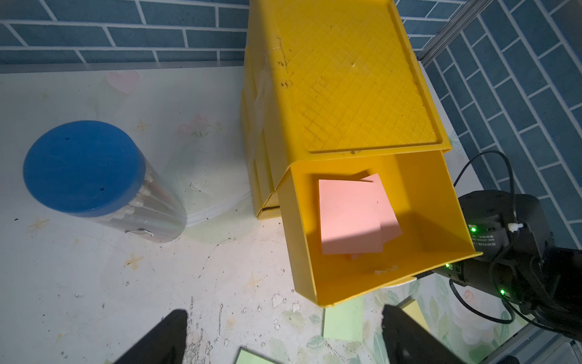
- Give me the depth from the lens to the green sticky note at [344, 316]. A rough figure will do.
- 366 mm
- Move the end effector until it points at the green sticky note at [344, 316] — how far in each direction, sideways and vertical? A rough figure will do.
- 108 mm to the right and 259 mm down
